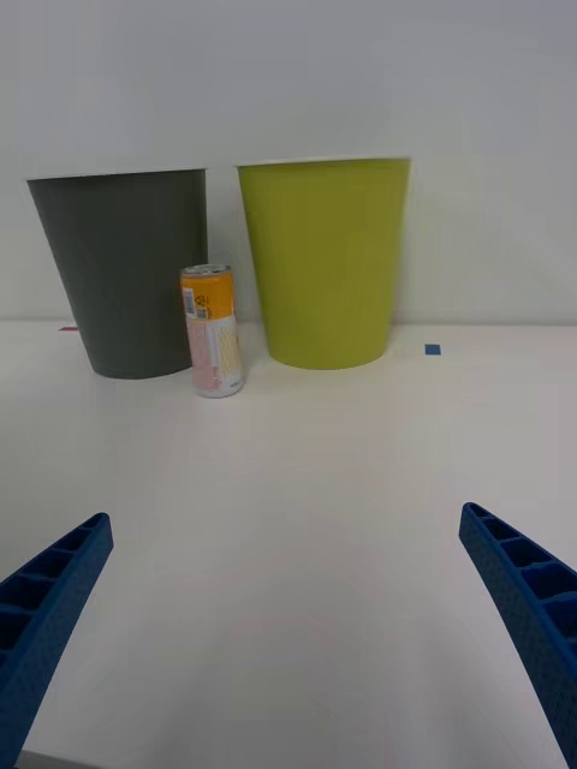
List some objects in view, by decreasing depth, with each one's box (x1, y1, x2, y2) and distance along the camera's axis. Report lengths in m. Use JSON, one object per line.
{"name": "dark gray bin", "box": [28, 169, 207, 378], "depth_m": 0.487}
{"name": "yellow-green bin", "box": [238, 159, 410, 369], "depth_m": 0.484}
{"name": "orange and white can", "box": [180, 264, 244, 398], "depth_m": 0.457}

